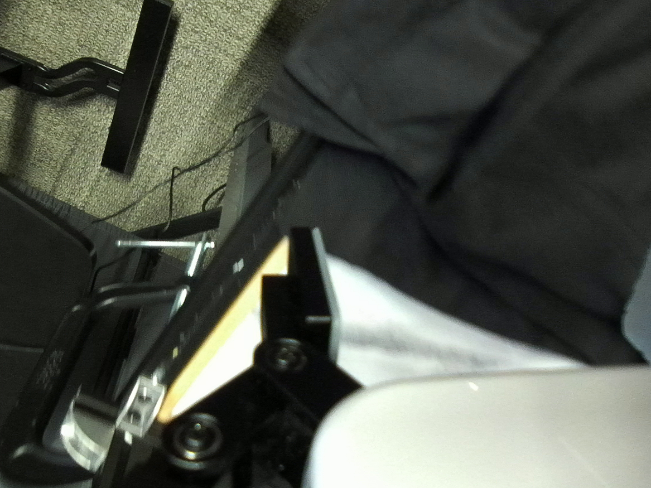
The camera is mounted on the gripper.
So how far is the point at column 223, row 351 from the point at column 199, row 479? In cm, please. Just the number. 25.1
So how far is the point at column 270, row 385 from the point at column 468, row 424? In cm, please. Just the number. 3.6
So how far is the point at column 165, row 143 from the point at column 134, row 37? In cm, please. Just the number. 22.4
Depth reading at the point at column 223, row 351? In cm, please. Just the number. 33.7
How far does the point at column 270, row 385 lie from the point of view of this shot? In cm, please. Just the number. 10.1
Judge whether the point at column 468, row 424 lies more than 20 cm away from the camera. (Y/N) N
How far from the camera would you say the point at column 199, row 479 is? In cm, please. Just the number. 9.0
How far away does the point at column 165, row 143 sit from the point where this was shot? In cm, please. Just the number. 120.6
